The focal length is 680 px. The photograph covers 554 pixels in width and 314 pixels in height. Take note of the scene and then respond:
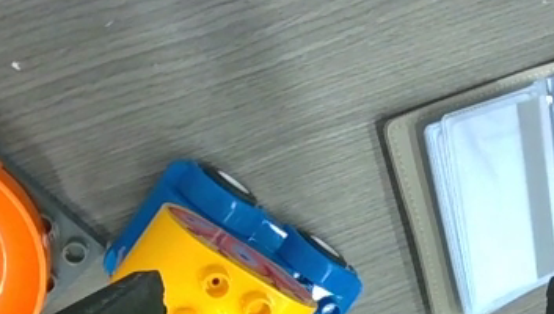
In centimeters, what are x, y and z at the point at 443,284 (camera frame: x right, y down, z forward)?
(7.6, 5.8, 30.0)

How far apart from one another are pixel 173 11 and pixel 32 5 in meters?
0.050

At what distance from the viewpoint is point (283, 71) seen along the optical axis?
0.925 ft

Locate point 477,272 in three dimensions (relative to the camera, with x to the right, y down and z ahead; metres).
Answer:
(0.091, 0.052, 0.294)

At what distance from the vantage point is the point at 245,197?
0.872 feet

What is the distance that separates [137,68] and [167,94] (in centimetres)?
1.5

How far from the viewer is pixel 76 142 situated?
0.896ft

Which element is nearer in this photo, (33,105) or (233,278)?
(233,278)

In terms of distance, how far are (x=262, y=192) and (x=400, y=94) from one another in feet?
0.239

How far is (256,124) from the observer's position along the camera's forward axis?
0.284 metres

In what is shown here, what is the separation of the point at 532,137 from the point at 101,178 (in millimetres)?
184

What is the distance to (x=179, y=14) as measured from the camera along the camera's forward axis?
0.271m

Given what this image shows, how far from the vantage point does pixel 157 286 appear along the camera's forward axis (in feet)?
0.479

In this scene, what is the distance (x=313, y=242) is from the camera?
0.278 m

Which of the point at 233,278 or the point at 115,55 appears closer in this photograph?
the point at 233,278

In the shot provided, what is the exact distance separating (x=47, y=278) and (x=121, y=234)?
0.031m

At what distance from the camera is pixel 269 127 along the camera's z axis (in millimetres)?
285

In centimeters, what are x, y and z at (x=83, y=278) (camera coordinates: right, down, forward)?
(-7.6, 4.9, 28.1)

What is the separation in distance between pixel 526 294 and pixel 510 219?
51 millimetres

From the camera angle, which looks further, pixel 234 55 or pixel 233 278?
pixel 234 55

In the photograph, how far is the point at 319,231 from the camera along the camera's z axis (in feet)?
0.976
